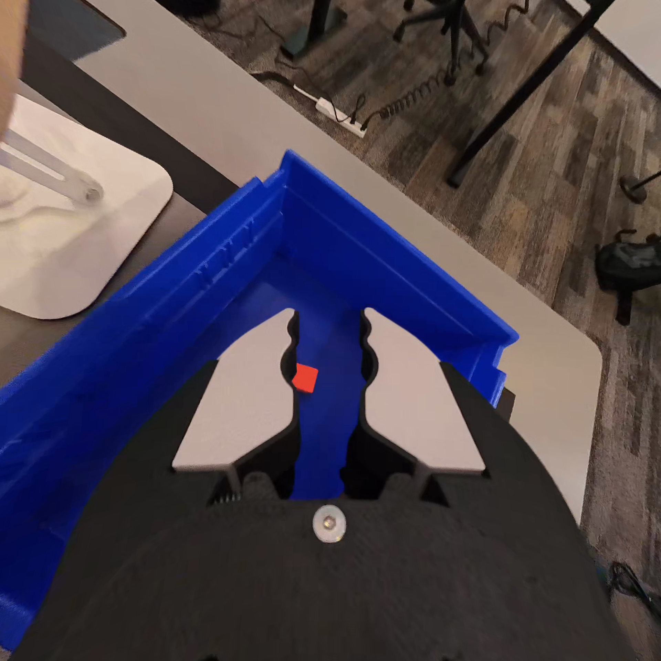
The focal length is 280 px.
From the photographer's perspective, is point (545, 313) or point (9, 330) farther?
point (545, 313)

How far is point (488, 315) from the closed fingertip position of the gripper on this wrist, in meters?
0.13

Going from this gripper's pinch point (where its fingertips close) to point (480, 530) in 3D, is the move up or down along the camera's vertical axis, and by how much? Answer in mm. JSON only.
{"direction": "down", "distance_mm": 44}

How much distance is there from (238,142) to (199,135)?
3.9 centimetres

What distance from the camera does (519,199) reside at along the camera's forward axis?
1645mm

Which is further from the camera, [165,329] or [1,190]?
[1,190]

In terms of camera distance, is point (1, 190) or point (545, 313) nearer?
point (1, 190)

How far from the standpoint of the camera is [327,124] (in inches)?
52.65

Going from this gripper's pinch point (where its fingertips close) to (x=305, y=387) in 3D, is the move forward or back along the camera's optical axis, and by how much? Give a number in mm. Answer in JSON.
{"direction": "forward", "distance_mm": 84}

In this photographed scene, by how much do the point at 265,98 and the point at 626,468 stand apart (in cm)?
202.8

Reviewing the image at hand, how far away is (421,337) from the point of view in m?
0.26

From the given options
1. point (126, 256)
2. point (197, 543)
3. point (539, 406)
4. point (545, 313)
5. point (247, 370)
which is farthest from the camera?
point (545, 313)

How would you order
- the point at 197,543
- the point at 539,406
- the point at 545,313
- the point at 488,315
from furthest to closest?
the point at 545,313, the point at 539,406, the point at 488,315, the point at 197,543

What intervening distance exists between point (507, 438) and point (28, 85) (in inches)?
17.27

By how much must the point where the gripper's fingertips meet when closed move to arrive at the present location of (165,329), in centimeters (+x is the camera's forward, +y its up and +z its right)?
(3.8, -0.8, -10.8)

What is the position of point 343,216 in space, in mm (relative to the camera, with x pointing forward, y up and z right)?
(205, 85, 10)

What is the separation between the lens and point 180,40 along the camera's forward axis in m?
0.31

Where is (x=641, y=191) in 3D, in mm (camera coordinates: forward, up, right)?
(2070, 1040, 2322)

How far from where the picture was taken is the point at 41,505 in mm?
177

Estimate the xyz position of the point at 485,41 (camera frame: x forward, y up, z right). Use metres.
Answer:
(2.035, 2.123, 1.140)

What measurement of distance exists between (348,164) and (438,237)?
143mm

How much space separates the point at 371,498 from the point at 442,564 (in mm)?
209

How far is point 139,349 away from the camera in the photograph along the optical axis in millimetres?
168

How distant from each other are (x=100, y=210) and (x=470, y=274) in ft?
1.28

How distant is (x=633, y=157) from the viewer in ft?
7.42

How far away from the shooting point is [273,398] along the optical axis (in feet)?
0.26

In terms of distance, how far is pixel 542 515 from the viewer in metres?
0.05
